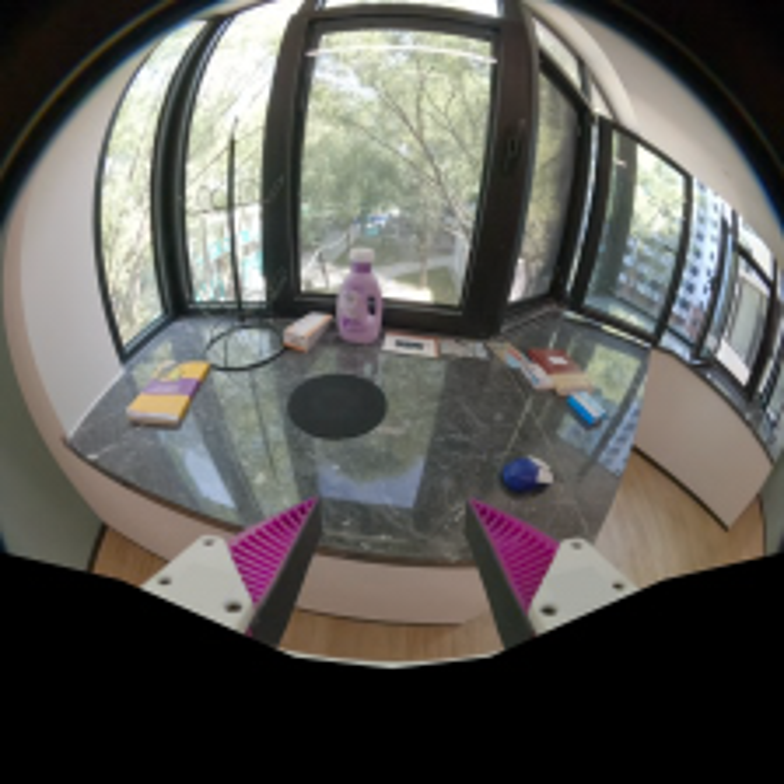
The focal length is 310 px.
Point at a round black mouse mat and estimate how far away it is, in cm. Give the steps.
Location: (337, 407)
Opposite edges: (288, 407), (386, 407)
Size in the image = 386 - 288 = 98 px
Physical size ≈ 21.6 cm
Depth = focal length · physical size / size in the image = 310 · 21.6 / 98 = 68.3 cm
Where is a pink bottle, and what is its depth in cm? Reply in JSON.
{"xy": [358, 299], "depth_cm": 80.5}
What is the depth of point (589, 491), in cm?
50.8
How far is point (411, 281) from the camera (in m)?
0.93
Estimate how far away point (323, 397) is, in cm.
68.3
